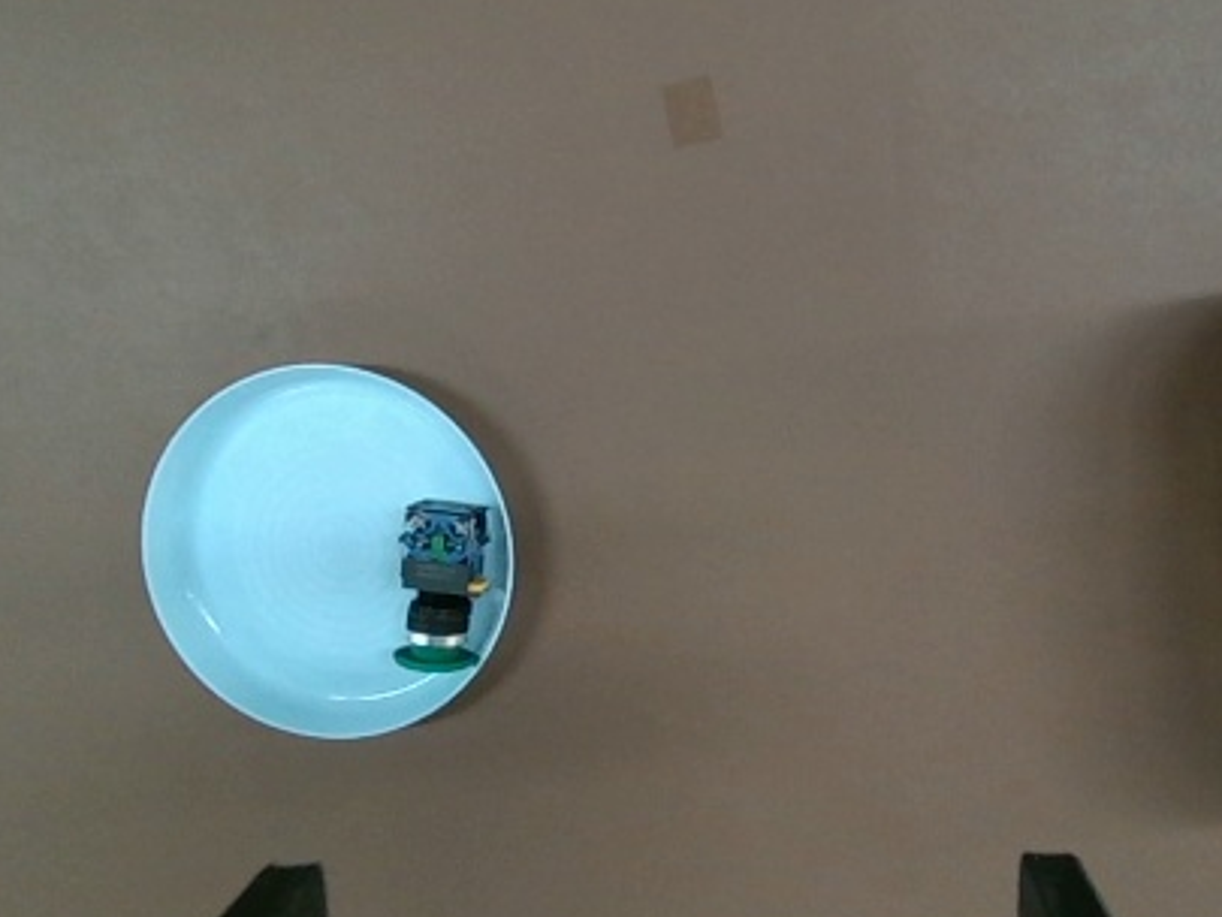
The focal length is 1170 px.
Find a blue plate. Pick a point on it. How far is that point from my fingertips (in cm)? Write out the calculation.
Where the fingertips would meet: at (681, 880), depth ≈ 16.4 cm
Blue plate: at (285, 484), depth ≈ 57.8 cm
Ahead = object depth − fingertip depth = 57.8 − 16.4 = 41.4 cm
Right of the fingertips ≈ -22.2 cm
Down from the fingertips ≈ -4.0 cm
Straight-line distance = √(ahead² + right² + down²) = √(41.4² + (-22.2)² + (-4.0)²) = 47.1 cm
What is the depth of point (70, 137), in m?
0.57
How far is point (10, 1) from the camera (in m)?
0.56
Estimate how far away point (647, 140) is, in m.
0.55
